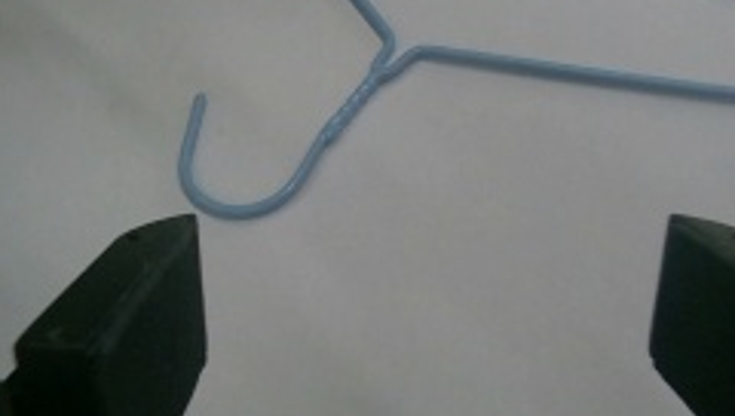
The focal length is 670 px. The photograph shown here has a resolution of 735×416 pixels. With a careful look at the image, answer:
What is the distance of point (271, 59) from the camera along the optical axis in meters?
0.27

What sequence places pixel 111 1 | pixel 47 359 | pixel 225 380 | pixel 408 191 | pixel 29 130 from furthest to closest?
pixel 111 1, pixel 29 130, pixel 408 191, pixel 225 380, pixel 47 359

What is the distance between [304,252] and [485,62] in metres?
0.10

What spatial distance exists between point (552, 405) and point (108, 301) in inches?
6.32

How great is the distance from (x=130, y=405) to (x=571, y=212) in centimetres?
18.6

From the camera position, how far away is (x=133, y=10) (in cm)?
28.9

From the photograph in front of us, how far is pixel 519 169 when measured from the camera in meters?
0.24

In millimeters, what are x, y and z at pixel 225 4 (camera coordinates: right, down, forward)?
(-61, -87, 287)

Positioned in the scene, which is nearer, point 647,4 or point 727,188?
point 727,188

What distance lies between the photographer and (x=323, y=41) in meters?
0.27

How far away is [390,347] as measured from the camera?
213 millimetres

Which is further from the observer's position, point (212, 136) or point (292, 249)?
point (212, 136)

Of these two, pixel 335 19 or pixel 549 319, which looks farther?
pixel 335 19

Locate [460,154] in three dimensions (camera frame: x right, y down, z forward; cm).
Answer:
(3.4, -1.9, 24.4)

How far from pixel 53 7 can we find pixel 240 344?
0.18 m

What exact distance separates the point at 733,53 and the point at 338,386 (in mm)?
195

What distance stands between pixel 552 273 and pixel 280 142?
110mm

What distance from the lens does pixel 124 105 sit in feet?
0.87

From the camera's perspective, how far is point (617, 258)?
8.70 inches

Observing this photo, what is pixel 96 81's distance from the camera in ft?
0.89

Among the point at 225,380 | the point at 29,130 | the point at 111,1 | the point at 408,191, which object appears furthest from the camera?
the point at 111,1

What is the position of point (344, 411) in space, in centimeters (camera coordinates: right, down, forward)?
(-0.7, 6.3, 20.4)

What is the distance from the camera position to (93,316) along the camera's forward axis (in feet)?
0.23
